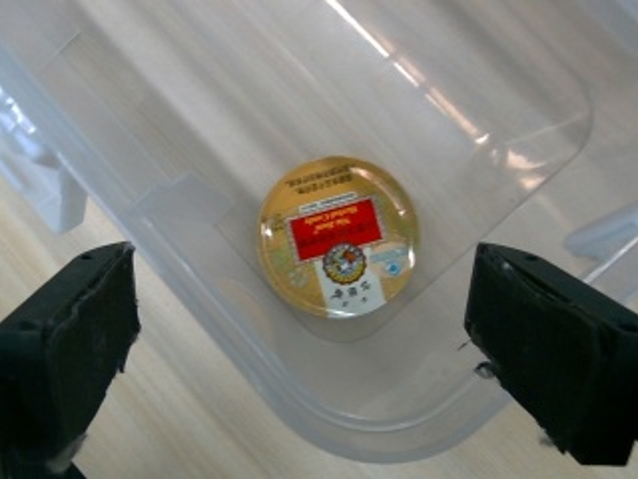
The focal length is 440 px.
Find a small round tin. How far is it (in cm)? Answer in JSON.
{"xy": [339, 238], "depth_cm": 18.3}
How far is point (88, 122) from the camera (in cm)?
22.0
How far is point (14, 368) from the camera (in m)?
0.063
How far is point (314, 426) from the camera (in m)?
0.113
